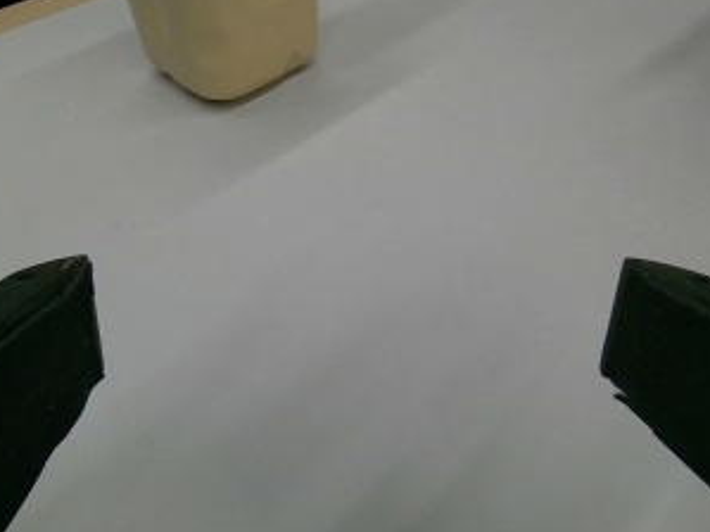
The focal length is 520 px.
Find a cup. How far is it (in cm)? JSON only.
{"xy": [222, 36], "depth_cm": 24.4}
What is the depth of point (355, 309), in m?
0.19
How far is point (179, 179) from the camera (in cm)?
24.1
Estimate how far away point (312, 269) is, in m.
0.20
